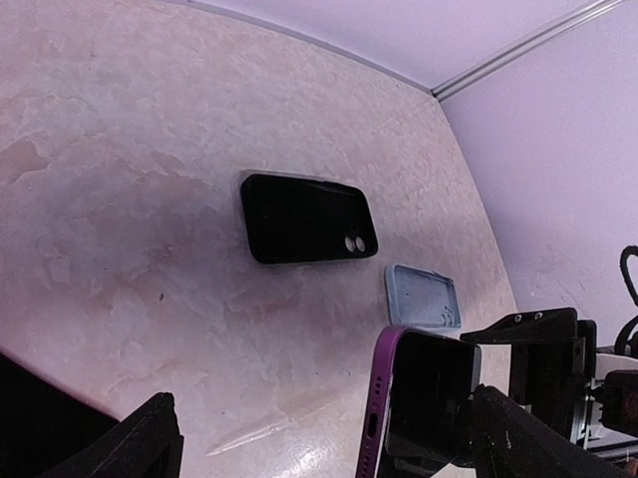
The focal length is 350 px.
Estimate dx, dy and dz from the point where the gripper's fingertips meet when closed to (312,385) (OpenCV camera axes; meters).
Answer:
(-0.007, 0.067, 0.174)

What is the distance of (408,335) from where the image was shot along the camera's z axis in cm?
11.4

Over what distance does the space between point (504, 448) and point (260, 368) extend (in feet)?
0.648

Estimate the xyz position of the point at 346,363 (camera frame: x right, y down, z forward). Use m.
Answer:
(0.023, 0.111, 0.301)

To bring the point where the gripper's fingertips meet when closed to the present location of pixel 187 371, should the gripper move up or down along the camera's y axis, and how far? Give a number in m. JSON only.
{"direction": "down", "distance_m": 0.035}

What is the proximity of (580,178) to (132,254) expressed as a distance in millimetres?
807

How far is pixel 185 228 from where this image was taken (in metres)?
0.239

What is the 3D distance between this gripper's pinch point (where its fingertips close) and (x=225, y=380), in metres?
0.150

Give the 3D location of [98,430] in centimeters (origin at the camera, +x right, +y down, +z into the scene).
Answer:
(-12.3, 10.6, 14.8)

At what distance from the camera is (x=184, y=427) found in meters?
0.190

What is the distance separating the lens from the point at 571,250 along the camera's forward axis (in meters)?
0.642

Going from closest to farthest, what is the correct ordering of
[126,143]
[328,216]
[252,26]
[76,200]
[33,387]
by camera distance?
1. [33,387]
2. [76,200]
3. [126,143]
4. [328,216]
5. [252,26]

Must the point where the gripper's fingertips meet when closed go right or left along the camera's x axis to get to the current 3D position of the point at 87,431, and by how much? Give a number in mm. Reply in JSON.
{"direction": "left", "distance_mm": 129}

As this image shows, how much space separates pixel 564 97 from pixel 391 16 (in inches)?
17.59

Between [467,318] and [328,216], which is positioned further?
[467,318]

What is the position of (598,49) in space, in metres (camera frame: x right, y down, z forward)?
(0.613, -0.419, 0.522)

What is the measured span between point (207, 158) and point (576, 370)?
319mm

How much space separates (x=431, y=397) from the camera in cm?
12.8

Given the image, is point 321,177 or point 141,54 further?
point 321,177

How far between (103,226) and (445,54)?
70.9 centimetres

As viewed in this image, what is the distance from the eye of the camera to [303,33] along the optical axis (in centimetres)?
47.4

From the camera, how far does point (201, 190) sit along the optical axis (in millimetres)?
258

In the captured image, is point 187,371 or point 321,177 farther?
point 321,177

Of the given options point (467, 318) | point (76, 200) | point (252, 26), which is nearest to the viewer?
point (76, 200)

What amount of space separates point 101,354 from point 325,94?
14.89 inches

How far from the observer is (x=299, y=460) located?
235mm

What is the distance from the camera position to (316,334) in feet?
0.949
